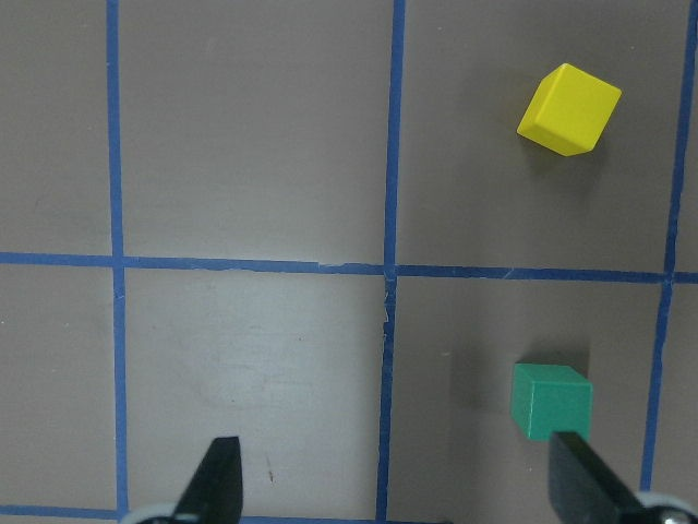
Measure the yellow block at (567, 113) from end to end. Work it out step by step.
Real size ~ 6.0 cm
Edges: (550, 148), (587, 74)
Size in the image = sqrt((587 - 550)**2 + (148 - 74)**2) = 83 px
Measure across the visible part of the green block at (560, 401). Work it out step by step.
Real size ~ 6.4 cm
Edges: (512, 401), (591, 401)
Size in the image = 591 - 512 = 79 px
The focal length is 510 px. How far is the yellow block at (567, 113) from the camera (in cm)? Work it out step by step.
Distance from the camera = focal length * real size / size in the image = 510 * 6.0 / 83 = 36.9 cm
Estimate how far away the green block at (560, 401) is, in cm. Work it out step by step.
Distance from the camera = focal length * real size / size in the image = 510 * 6.4 / 79 = 41.3 cm
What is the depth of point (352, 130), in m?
0.430
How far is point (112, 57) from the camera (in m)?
0.427
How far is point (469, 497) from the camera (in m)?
0.465
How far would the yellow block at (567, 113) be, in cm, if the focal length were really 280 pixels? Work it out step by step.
Distance from the camera = focal length * real size / size in the image = 280 * 6.0 / 83 = 20.2 cm
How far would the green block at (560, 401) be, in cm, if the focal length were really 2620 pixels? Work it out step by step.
Distance from the camera = focal length * real size / size in the image = 2620 * 6.4 / 79 = 212.3 cm
